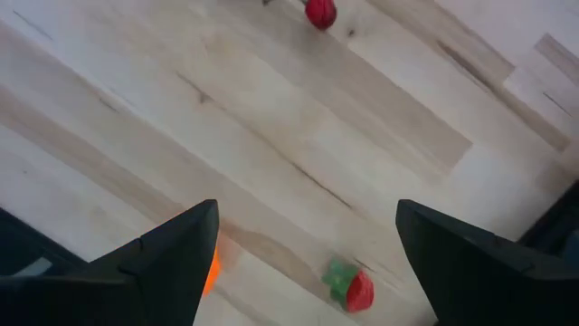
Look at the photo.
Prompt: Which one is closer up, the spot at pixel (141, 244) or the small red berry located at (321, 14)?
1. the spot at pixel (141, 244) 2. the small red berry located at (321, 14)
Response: 1

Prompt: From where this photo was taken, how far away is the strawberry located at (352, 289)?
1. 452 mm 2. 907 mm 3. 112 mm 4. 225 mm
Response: 4

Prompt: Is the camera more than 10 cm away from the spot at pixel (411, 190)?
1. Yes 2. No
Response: 1

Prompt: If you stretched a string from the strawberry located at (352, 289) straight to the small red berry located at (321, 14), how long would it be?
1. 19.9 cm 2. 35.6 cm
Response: 1

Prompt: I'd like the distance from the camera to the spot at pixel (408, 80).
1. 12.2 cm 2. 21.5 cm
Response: 2

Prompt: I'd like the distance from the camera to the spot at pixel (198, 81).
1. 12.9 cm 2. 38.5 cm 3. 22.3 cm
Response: 3

